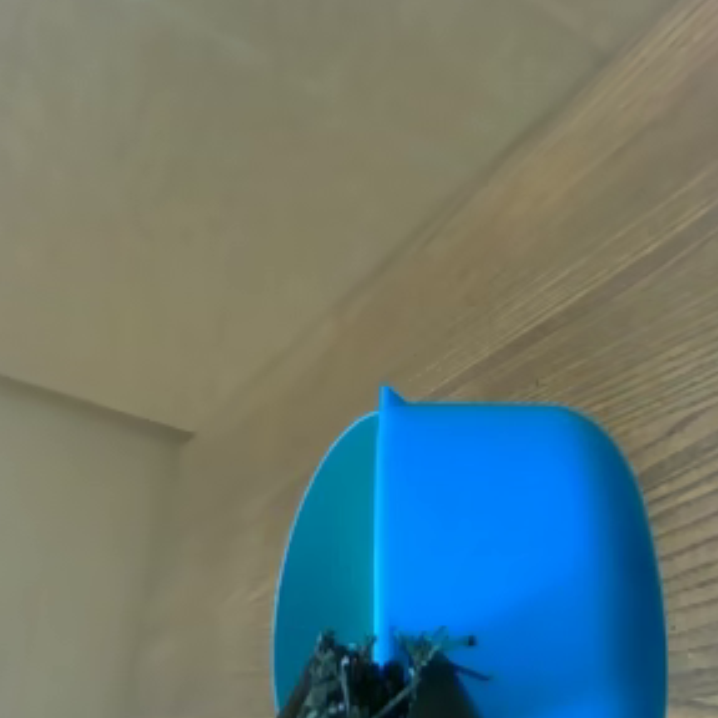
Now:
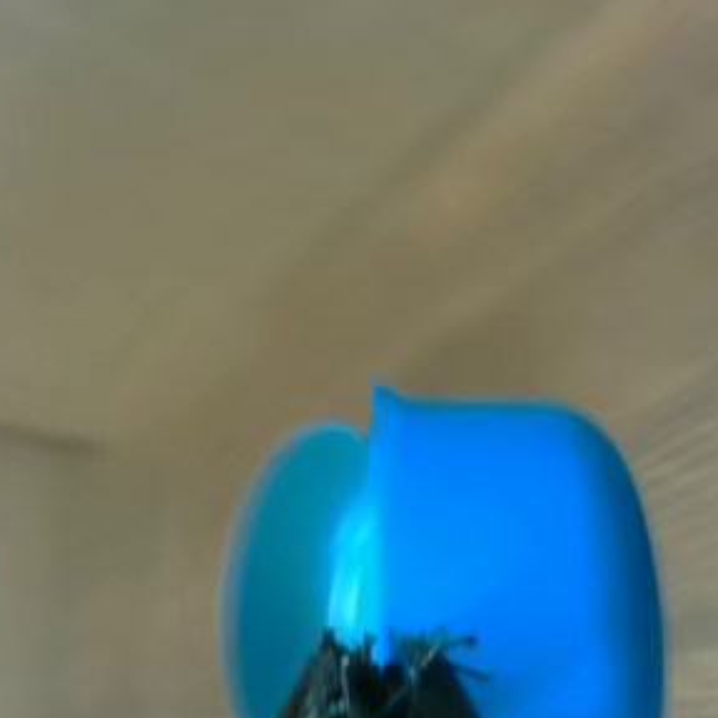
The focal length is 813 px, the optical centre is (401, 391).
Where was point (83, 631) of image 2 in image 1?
[162, 615]
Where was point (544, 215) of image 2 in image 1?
[632, 200]
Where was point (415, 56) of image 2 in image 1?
[506, 35]
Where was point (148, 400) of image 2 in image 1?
[237, 390]
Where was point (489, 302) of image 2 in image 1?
[569, 293]
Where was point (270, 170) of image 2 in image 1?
[357, 157]
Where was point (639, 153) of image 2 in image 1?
out of view
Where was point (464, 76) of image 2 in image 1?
[558, 57]
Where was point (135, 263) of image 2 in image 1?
[225, 249]
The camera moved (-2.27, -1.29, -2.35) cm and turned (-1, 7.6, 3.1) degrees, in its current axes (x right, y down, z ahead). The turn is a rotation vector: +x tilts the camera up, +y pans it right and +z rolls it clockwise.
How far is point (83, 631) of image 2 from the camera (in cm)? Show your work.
Match in image 1: (162, 615)
Lens distortion: small
With the camera's turn undone = (162, 615) rotated by (1, -7.6, -3.1) degrees = (54, 626)
Disparity in x = 54 - 83 = -29 px
Pixels from centre = 54 - 401 = -347 px
Depth = (focal length * move right - pixels from centre * move ahead) / disparity = (813 * (-2.27) - (-347) * (-2.35)) / (-29) = (-1845.51 - 815.45) / (-29) = -2660.96 / (-29) = 91.8 cm
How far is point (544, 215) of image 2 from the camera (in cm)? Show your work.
Match in image 1: (632, 200)
Lens distortion: small
With the camera's turn undone = (632, 200) rotated by (1, -7.6, -3.1) degrees = (509, 181)
Disparity in x = 509 - 544 = -35 px
Pixels from centre = 509 - 401 = 108 px
Depth = (focal length * move right - pixels from centre * move ahead) / disparity = (813 * (-2.27) - 108 * (-2.35)) / (-35) = (-1845.51 - (-253.8)) / (-35) = -1591.71 / (-35) = 45.5 cm
